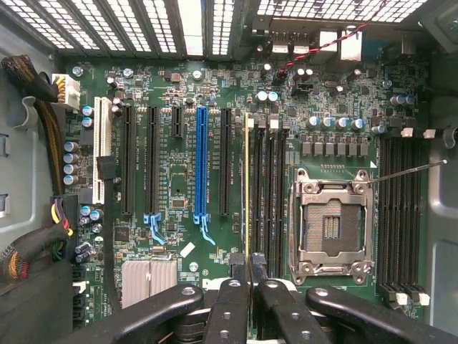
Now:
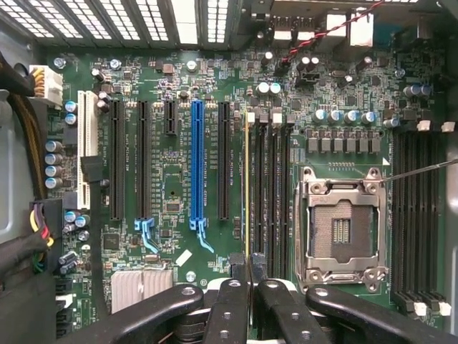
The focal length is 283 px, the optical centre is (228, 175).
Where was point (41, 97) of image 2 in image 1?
[62, 102]
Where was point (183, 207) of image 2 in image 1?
[188, 203]
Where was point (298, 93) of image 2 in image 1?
[293, 101]
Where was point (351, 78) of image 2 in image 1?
[341, 88]
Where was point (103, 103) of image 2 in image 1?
[117, 108]
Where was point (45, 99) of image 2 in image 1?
[65, 105]
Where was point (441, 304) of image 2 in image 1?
[421, 294]
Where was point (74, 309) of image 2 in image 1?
[87, 295]
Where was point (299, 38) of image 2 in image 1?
[295, 51]
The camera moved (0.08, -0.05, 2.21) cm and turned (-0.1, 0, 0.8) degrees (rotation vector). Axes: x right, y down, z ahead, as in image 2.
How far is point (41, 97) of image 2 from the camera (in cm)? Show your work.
In image 1: (62, 102)
Lens distortion: small
With the camera's turn undone = (62, 102) rotated by (0.1, 0, -0.8) degrees = (61, 104)
Disparity in x = 61 - 41 = 20 px
Pixels from centre = 61 - 228 = -167 px
Depth = (focal length × move right - pixels from centre × move ahead) / disparity = (283 × 0.08 - (-167) × 2.21) / 20 = (22.64 - (-369.07)) / 20 = 391.71 / 20 = 19.6 cm
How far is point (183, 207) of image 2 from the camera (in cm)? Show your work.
In image 1: (188, 203)
Lens distortion: small
With the camera's turn undone = (188, 203) rotated by (0.1, 0, -0.8) degrees = (188, 203)
Disparity in x = 188 - 183 = 5 px, too small to triangulate
Depth by eye ≈ 22.2 cm
